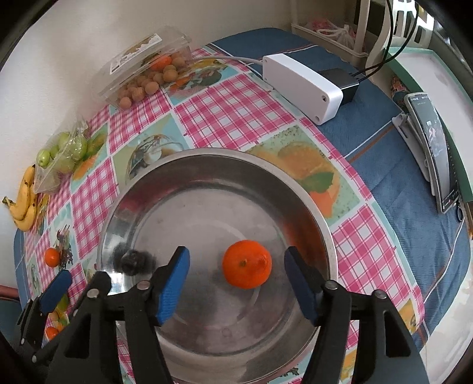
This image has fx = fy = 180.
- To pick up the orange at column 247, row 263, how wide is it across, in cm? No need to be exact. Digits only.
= 4
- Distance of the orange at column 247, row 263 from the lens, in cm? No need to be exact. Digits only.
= 13
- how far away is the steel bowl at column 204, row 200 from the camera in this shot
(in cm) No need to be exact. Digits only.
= 18
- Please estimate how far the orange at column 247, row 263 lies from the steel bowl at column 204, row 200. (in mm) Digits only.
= 82
